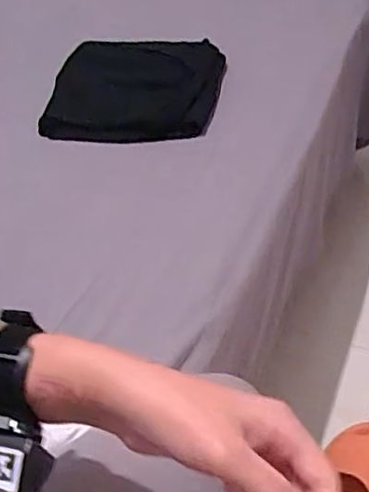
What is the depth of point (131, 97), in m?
0.929
